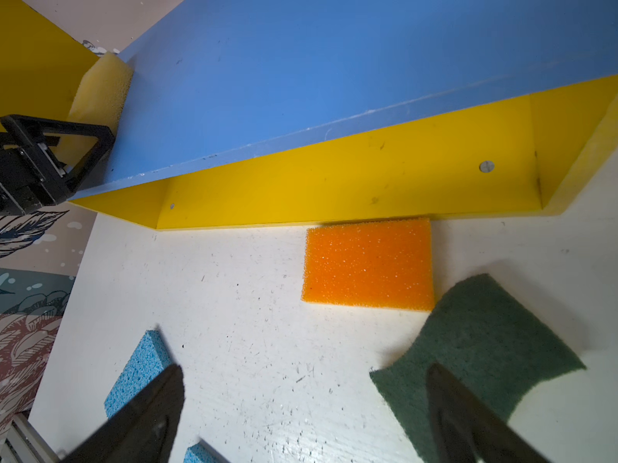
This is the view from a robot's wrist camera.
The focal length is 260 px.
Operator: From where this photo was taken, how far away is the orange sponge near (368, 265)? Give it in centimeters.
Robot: Close to 22.6 cm.
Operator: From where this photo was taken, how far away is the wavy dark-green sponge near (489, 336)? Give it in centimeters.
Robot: Close to 16.8 cm.
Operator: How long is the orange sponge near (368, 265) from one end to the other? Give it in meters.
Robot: 0.112 m or so.
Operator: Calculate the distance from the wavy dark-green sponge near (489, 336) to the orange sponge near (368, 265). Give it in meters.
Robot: Straight line: 0.093 m.
